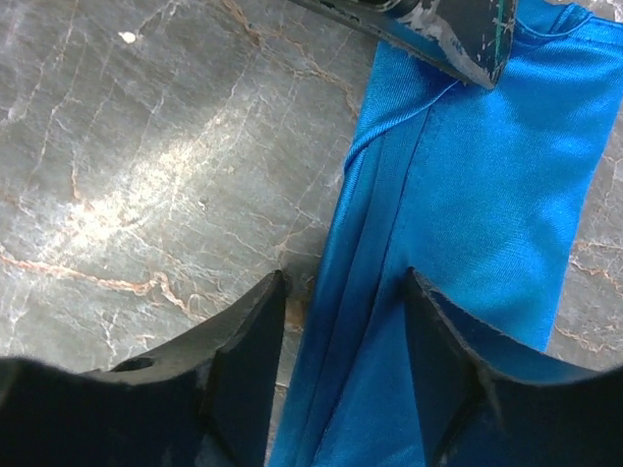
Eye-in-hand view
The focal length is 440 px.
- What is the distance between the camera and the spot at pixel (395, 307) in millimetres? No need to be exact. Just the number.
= 155
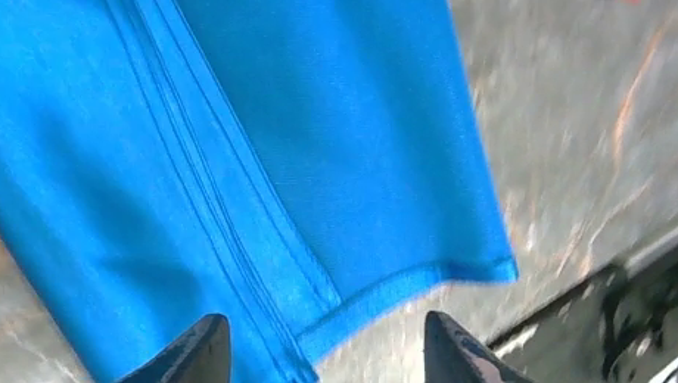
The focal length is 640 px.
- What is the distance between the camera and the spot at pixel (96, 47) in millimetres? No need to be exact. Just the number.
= 192
